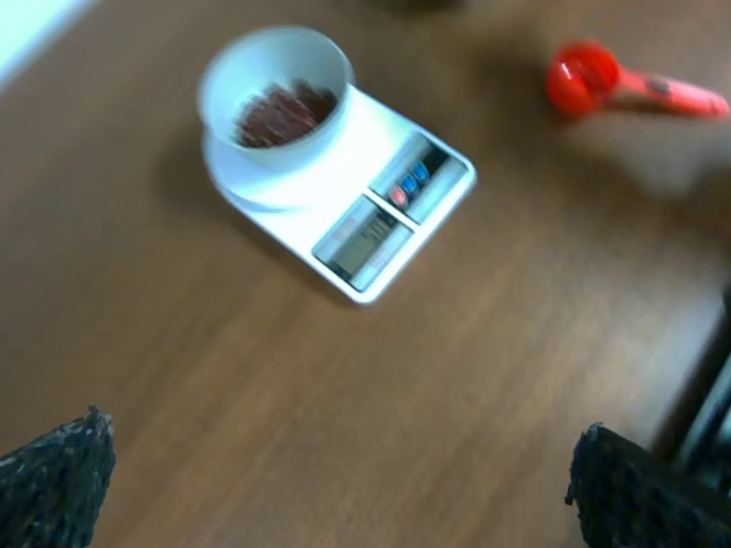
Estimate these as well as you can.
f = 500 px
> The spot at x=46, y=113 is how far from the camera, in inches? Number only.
20.5
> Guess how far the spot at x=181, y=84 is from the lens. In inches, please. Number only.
20.1
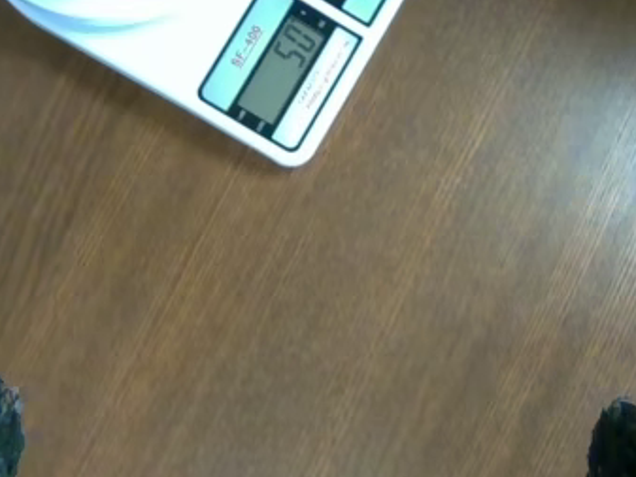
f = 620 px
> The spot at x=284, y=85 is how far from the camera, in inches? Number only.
11.6
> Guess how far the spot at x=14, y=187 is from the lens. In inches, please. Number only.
12.2
